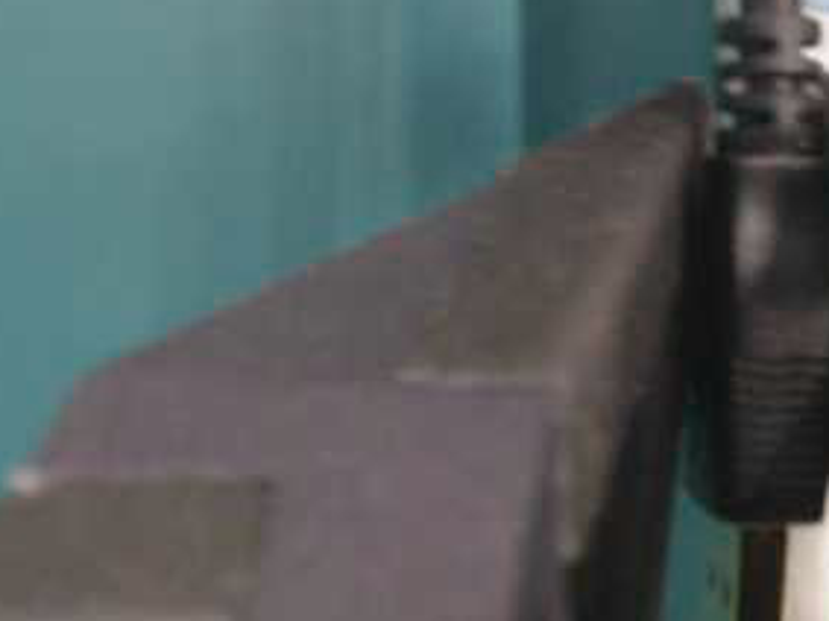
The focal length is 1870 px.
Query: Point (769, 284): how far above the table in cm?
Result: 9.2
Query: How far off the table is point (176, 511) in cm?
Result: 14.7
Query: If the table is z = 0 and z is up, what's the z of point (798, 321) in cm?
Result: 9.1
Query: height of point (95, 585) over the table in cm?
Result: 15.0
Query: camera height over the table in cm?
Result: 20.9
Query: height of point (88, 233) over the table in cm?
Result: 0.0
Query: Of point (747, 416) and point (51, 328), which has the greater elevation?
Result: point (747, 416)
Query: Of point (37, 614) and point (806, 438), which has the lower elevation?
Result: point (806, 438)
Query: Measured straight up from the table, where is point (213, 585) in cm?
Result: 14.9
